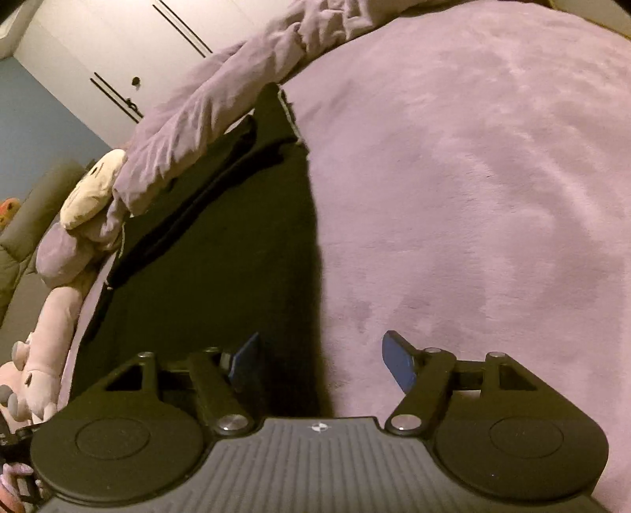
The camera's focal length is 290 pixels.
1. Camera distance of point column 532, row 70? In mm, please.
182
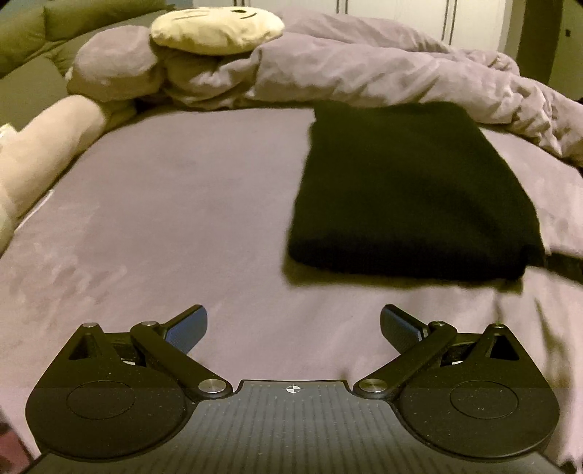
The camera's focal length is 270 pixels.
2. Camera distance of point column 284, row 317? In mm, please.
222
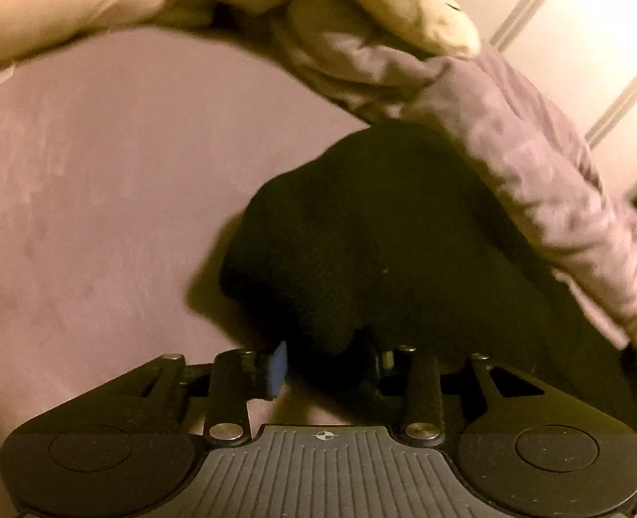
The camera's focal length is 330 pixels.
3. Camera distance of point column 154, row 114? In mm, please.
236
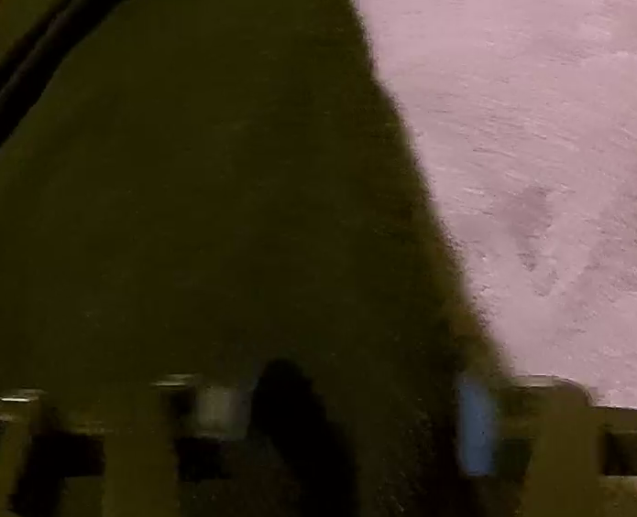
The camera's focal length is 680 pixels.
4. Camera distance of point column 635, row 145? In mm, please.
148
